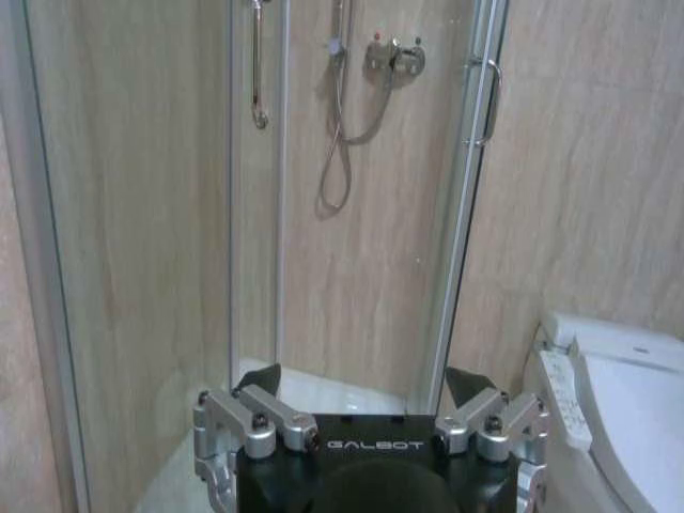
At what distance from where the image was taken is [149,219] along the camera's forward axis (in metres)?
0.894

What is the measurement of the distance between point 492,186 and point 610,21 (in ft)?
1.723

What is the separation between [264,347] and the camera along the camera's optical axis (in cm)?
161.6

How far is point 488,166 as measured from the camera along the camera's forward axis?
1.280 m

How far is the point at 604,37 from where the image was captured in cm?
116.2

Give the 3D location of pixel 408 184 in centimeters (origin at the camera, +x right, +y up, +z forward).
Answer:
(23.2, 22.3, 136.2)

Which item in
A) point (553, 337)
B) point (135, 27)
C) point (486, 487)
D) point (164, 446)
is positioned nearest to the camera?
point (486, 487)

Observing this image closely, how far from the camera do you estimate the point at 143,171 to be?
860 millimetres

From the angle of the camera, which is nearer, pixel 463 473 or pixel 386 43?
pixel 463 473

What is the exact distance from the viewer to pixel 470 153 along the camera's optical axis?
2.990ft

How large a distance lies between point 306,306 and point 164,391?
624mm

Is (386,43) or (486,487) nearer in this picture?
(486,487)

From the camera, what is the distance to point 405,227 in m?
1.397

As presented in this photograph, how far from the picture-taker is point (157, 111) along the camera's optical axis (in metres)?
0.887

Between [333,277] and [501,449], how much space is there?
1364 mm

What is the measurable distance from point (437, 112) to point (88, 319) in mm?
1162

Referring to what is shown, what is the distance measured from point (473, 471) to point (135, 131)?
3.058ft

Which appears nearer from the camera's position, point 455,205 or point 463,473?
point 463,473

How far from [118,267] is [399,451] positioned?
0.902 m

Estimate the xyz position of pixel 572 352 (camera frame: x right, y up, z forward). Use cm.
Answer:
(74.5, -23.0, 116.3)

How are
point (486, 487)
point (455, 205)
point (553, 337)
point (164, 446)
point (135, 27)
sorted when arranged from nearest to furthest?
point (486, 487), point (135, 27), point (455, 205), point (164, 446), point (553, 337)

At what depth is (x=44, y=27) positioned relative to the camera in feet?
1.965

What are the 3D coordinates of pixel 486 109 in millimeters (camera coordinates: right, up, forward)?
(354, 292, 898)
